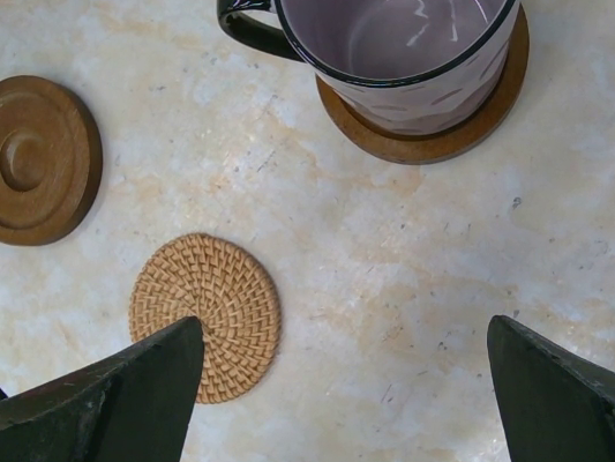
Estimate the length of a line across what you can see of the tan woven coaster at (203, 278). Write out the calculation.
Actual span: about 9.9 cm
Edge pixels: (151, 259), (267, 369)
Span in pixels = sqrt((267 - 151)^2 + (369 - 259)^2) = 160 px
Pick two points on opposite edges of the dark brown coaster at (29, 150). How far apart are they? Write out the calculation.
Actual span: about 10.7 cm
Edge pixels: (29, 76), (29, 244)
Span in pixels = 244 - 76 = 168 px
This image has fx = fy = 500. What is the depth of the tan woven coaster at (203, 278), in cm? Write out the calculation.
Distance = focal length * actual span / span in pixels = 500 * 9.9 / 160 = 30.9 cm
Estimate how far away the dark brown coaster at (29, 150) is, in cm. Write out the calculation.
Distance = focal length * actual span / span in pixels = 500 * 10.7 / 168 = 31.8 cm
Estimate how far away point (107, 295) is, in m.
0.315
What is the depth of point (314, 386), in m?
0.281
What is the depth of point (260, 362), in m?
0.284
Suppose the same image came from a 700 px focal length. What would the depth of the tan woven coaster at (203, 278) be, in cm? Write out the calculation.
Distance = focal length * actual span / span in pixels = 700 * 9.9 / 160 = 43.3 cm
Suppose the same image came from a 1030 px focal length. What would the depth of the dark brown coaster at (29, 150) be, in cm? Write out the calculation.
Distance = focal length * actual span / span in pixels = 1030 * 10.7 / 168 = 65.6 cm
